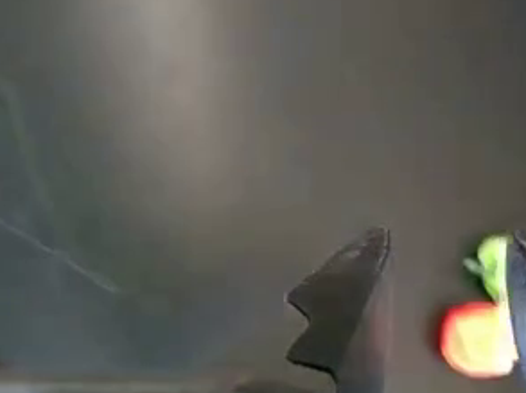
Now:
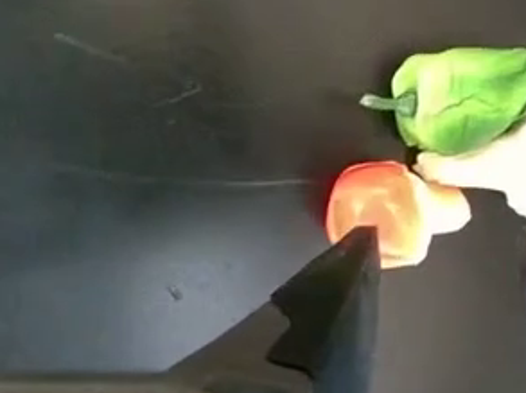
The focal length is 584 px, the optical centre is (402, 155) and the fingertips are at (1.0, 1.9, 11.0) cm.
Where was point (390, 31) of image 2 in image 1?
[472, 224]
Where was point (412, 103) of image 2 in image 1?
[493, 265]
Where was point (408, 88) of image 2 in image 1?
[489, 255]
